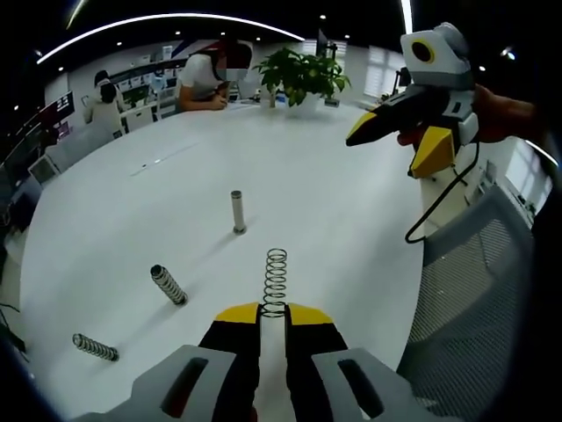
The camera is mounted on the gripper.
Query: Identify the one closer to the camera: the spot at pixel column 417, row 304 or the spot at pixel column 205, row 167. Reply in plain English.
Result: Comparing how far the spot at pixel column 417, row 304 and the spot at pixel column 205, row 167 are from the camera, the nearer is the spot at pixel column 417, row 304.
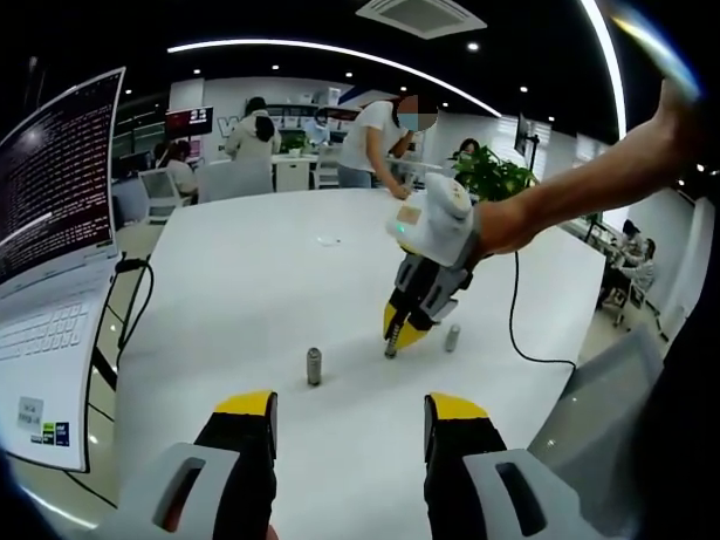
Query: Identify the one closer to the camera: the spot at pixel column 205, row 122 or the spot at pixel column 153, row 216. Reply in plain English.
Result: Comparing how far the spot at pixel column 205, row 122 and the spot at pixel column 153, row 216 are from the camera, the nearer is the spot at pixel column 153, row 216.
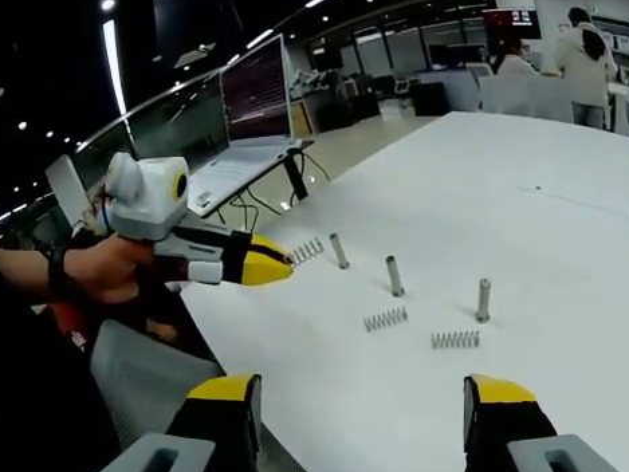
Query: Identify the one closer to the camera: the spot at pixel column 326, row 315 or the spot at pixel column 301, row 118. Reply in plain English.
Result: Comparing how far the spot at pixel column 326, row 315 and the spot at pixel column 301, row 118 are from the camera, the nearer is the spot at pixel column 326, row 315.
